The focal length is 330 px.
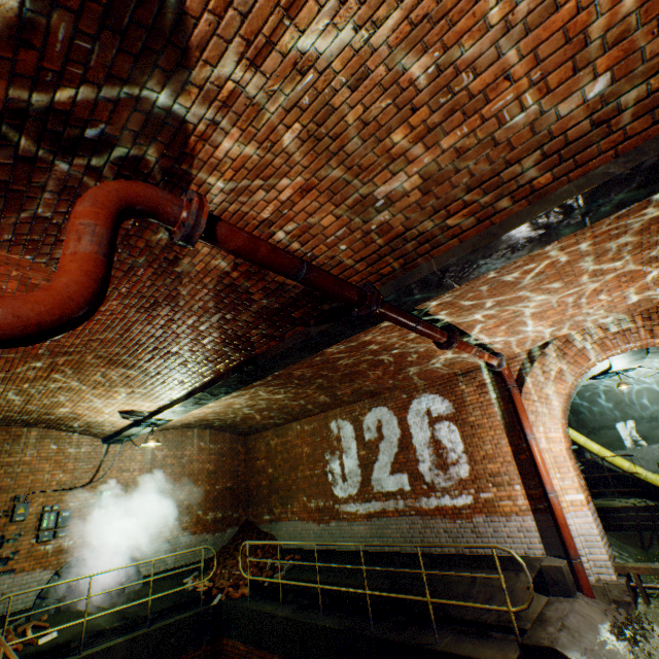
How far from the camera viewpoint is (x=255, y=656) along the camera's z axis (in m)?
7.39

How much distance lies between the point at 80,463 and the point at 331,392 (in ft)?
24.0

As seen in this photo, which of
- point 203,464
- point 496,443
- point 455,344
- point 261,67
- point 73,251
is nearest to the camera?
point 73,251

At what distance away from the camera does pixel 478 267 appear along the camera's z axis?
3.45m

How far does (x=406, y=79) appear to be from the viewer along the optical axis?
2.12 m

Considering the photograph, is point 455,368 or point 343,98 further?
point 455,368

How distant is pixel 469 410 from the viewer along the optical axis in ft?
24.9

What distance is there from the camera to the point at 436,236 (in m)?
3.21

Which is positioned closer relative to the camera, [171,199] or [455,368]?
[171,199]

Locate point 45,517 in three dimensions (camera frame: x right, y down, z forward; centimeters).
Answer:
(-708, 469, 823)

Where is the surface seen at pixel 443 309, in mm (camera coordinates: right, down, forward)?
(1822, -322, 5277)

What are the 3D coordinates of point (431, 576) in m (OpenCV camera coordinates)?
(2.17, 5.23, 6.99)

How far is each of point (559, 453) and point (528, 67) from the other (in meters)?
6.65

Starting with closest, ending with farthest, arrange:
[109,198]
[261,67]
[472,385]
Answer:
[109,198] → [261,67] → [472,385]

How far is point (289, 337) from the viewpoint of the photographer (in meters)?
4.80

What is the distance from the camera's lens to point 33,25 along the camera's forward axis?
4.61 ft

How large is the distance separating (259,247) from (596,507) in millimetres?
12203

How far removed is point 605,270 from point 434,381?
4.32 meters

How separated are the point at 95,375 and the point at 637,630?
9415mm

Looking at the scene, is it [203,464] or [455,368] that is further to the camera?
[203,464]

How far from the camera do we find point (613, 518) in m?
9.03

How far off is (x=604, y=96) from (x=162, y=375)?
666 centimetres

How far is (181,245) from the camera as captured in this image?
7.50ft
